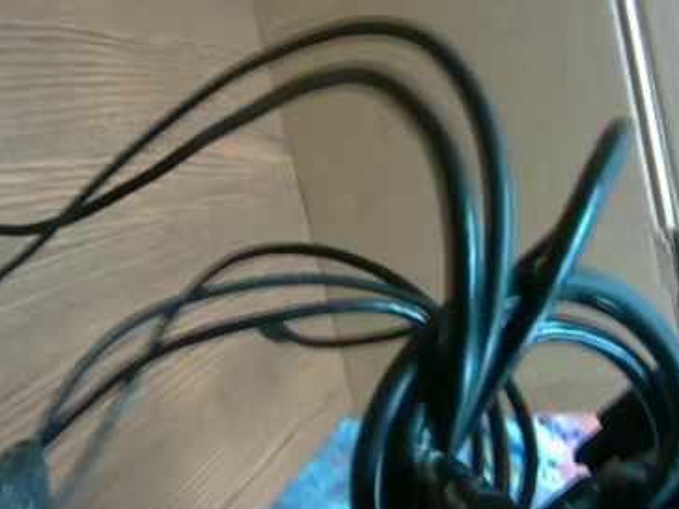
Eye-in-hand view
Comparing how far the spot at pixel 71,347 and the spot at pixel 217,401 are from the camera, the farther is the spot at pixel 217,401.
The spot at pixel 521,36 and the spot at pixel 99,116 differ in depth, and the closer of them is the spot at pixel 99,116.
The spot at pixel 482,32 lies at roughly 764 mm from the camera.
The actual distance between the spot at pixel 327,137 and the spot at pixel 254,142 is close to 114 mm.
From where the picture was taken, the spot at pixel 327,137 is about 864 mm away.
